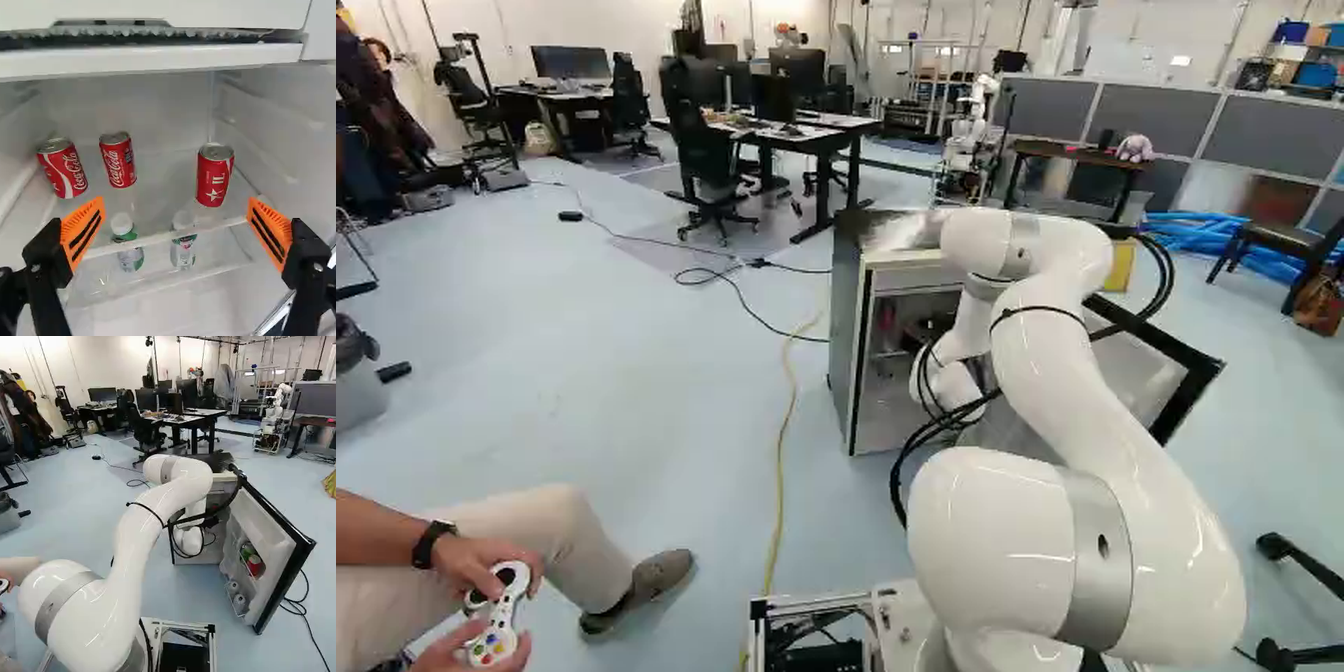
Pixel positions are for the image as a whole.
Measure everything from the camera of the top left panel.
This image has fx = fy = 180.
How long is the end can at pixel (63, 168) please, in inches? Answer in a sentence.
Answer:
The estimate for the length of the end can at pixel (63, 168) is 4.4 inches.
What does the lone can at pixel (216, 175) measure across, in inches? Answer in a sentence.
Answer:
The lone can at pixel (216, 175) has a width of 2.2 inches.
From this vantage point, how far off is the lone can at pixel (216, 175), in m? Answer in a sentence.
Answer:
The z-distance from the camera to the lone can at pixel (216, 175) is 0.279 metres.
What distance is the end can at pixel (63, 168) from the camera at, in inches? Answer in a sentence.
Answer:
Seen from the camera, the end can at pixel (63, 168) lies at a depth of 12.0 inches.
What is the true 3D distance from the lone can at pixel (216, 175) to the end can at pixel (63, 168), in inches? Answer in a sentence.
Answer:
distance from the lone can at pixel (216, 175) to the end can at pixel (63, 168) is roughly 10.0 inches
